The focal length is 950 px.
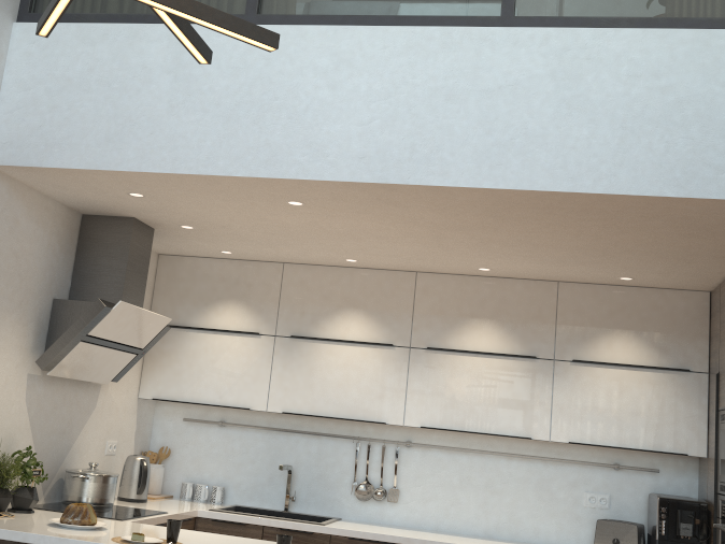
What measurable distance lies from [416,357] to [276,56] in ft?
7.84

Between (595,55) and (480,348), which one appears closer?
(595,55)

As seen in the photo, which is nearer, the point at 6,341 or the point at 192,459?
the point at 6,341

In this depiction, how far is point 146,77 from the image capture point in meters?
4.21

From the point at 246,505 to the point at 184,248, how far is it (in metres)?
1.71

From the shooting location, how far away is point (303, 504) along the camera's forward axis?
6.15m

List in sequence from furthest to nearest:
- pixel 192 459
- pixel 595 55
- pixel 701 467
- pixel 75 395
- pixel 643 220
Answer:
pixel 192 459
pixel 701 467
pixel 75 395
pixel 643 220
pixel 595 55

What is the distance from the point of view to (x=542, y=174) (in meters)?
3.82

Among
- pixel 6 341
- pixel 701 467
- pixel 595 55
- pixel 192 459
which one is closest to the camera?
pixel 595 55

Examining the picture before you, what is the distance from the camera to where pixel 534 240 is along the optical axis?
473cm

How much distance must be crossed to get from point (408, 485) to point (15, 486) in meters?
2.46

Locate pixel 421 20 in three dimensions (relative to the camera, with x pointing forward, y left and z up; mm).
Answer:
(4050, -252, 1078)

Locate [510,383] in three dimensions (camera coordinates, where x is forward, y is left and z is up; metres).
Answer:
(5.75, -0.88, -0.66)

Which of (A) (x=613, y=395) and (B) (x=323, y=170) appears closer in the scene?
(B) (x=323, y=170)

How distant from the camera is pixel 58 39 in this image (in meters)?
4.33

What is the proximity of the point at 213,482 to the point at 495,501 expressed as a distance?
1812mm

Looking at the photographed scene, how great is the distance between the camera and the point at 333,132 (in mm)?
4006

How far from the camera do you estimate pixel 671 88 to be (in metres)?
3.79

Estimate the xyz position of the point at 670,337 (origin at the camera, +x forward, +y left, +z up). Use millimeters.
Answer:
(5637, -1788, -374)

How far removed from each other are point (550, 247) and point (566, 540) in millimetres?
1994

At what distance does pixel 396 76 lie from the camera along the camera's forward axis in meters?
4.00

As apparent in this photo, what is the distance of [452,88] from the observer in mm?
3948

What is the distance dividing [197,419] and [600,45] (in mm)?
3722
